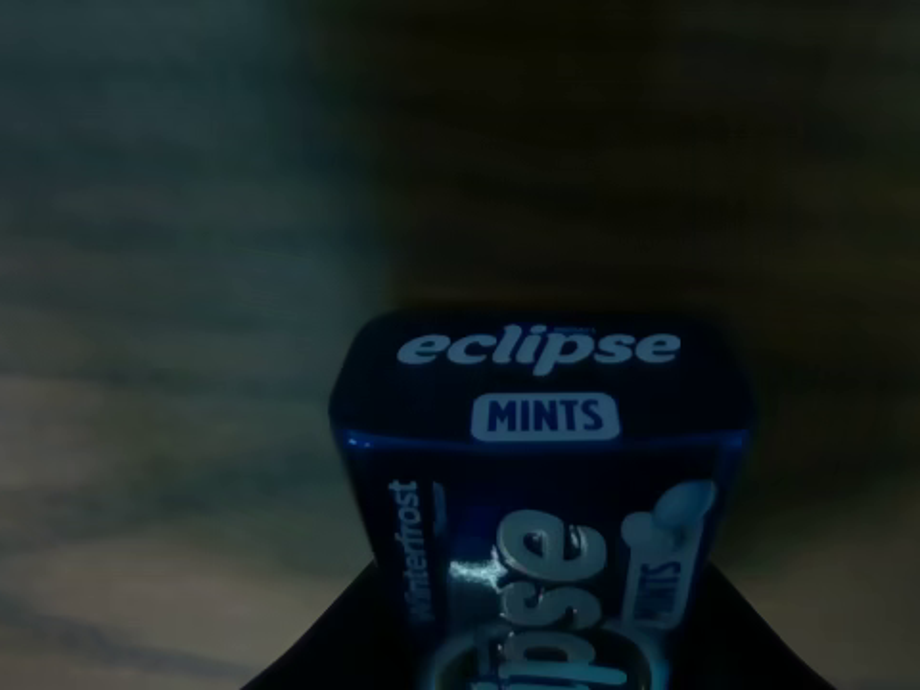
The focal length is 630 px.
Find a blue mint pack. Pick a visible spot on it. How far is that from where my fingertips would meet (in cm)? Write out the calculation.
Where the fingertips would meet: at (556, 544), depth ≈ 9.9 cm
Blue mint pack: at (543, 430), depth ≈ 5.6 cm
Forward = object depth - fingertip depth = 5.6 - 9.9 = -4.3 cm
Right of the fingertips ≈ -0.1 cm
Down from the fingertips ≈ -2.3 cm
Distance = sqrt(forward^2 + right^2 + down^2) = sqrt((-4.3)^2 + (-0.1)^2 + (-2.3)^2) = 4.9 cm
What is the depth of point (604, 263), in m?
0.071
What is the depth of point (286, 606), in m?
0.104
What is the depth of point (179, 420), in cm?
8.2
